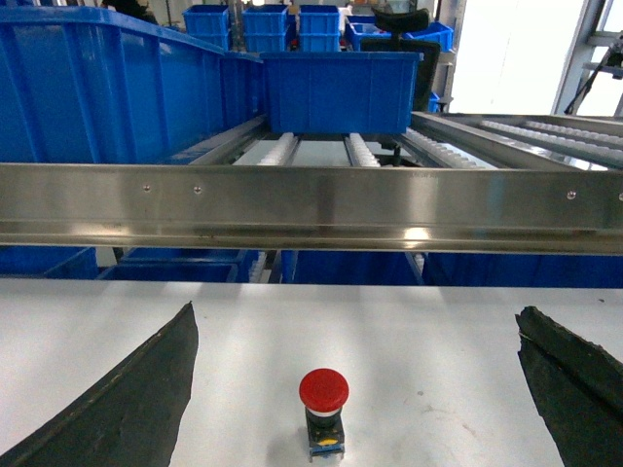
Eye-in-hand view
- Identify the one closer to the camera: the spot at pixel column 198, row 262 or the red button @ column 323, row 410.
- The red button @ column 323, row 410
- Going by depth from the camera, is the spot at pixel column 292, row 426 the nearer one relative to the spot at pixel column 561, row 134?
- Yes
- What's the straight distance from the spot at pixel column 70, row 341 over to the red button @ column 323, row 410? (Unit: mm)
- Roughly 315 mm
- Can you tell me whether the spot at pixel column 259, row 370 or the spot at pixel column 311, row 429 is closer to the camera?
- The spot at pixel column 311, row 429
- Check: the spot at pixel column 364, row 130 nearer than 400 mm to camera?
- No
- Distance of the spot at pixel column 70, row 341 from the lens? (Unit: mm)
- Roughly 433 mm
